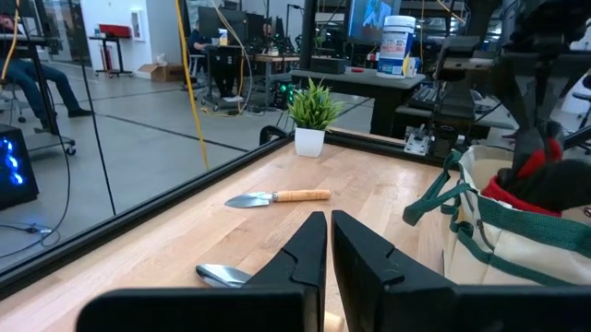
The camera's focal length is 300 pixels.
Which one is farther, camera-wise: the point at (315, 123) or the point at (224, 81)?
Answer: The point at (224, 81).
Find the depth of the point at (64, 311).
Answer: 27 cm.
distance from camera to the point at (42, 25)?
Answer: 282 cm.
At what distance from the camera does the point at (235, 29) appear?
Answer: 425 cm.
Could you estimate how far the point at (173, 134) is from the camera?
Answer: 349 cm.
